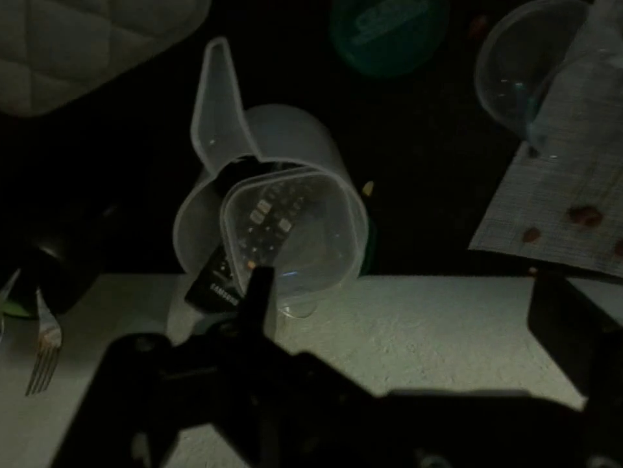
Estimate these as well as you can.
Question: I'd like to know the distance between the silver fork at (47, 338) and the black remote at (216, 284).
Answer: 15.8 cm

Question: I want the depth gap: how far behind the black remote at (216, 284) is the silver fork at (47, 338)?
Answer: 5.0 cm

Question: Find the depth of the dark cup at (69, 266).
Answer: 35.1 cm

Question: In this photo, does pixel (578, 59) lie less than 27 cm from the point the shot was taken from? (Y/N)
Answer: N

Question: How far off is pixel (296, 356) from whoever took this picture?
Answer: 9.8 cm

